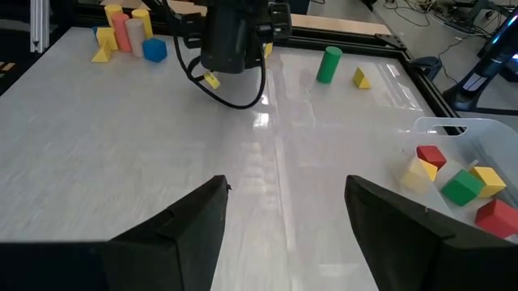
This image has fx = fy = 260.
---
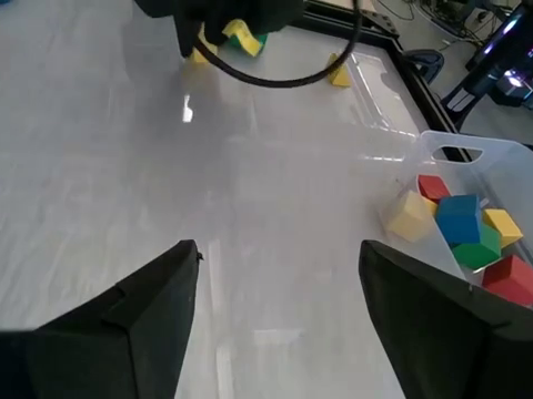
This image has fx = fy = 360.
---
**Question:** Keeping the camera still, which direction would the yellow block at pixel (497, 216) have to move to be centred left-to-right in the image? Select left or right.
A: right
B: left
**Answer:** B

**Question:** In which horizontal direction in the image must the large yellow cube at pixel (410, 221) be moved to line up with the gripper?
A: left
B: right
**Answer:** A

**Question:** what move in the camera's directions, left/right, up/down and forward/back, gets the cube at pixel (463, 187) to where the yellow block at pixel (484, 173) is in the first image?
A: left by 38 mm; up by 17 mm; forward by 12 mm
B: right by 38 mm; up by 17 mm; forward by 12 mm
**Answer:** B

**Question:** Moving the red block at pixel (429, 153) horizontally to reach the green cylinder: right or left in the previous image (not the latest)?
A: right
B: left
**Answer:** B

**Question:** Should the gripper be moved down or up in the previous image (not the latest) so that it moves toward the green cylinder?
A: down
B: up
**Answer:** B

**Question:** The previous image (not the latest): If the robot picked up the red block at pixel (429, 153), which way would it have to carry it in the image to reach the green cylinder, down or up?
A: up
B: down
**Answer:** A

